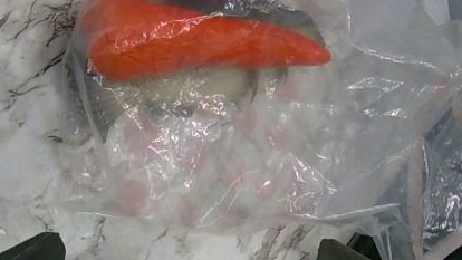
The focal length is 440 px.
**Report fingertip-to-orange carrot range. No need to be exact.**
Roughly 119 mm

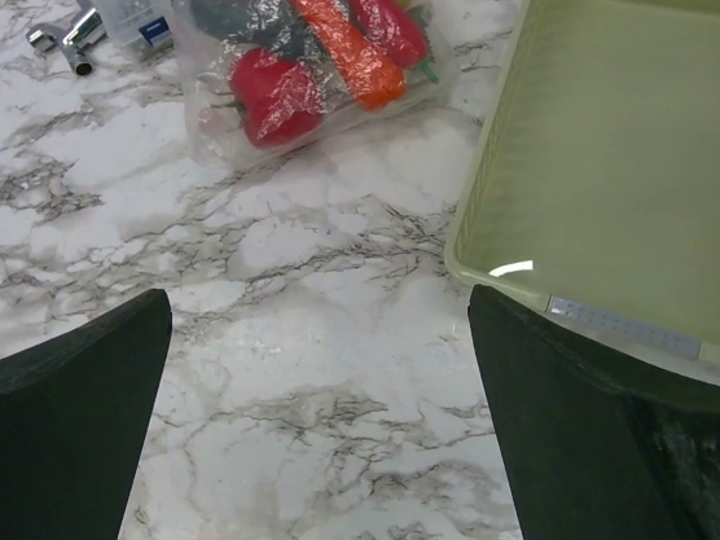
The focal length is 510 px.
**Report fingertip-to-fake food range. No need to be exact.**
Roughly 271 mm

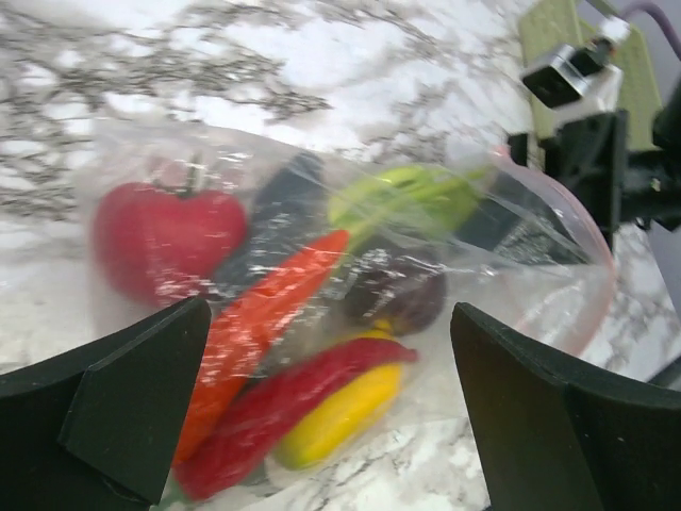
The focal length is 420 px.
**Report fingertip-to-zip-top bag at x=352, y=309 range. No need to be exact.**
Roughly 96 mm

